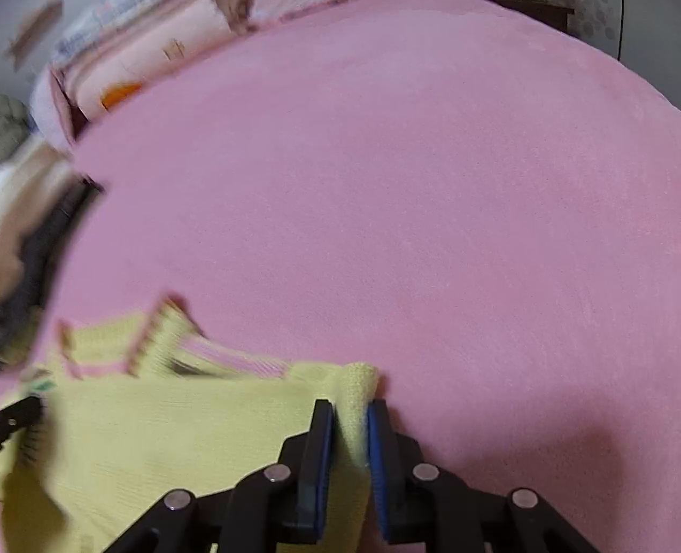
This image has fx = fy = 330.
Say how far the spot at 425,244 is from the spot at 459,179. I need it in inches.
2.1 inches.
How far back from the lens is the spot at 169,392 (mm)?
134 millimetres.
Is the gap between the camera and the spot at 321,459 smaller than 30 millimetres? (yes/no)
No.
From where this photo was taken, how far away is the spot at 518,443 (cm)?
9.2 centimetres.
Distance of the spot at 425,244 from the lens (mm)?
152 millimetres.
